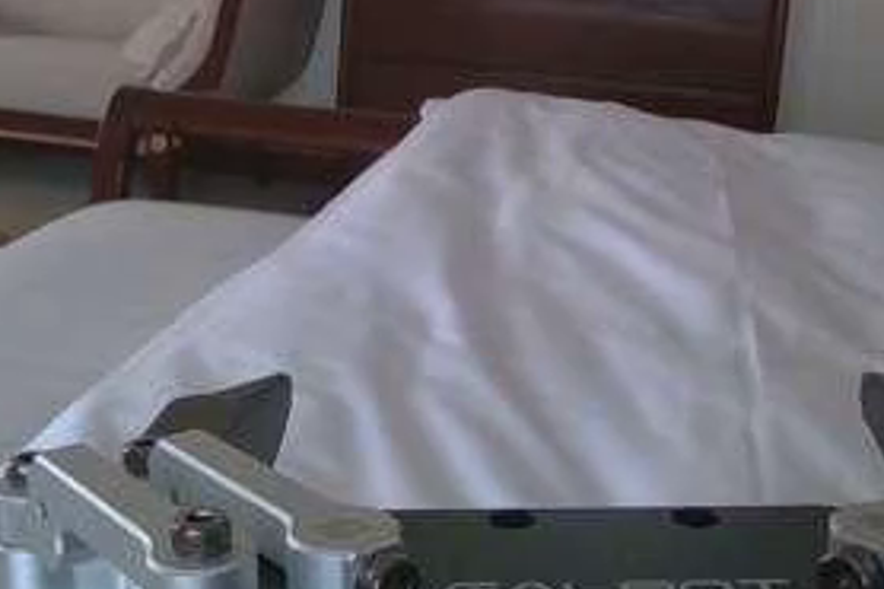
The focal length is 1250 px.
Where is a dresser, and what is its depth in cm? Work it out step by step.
Pixel: (656, 14)
Endpoints: (345, 0), (784, 22)
Size in the image = sqrt((784 - 345)^2 + (22 - 0)^2) = 440 px
Physical size ≈ 114.2 cm
Distance from the camera = focal length * physical size / size in the image = 1250 * 114.2 / 440 = 324.4 cm
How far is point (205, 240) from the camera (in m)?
1.582
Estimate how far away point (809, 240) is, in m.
1.132
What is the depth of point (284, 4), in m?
3.304
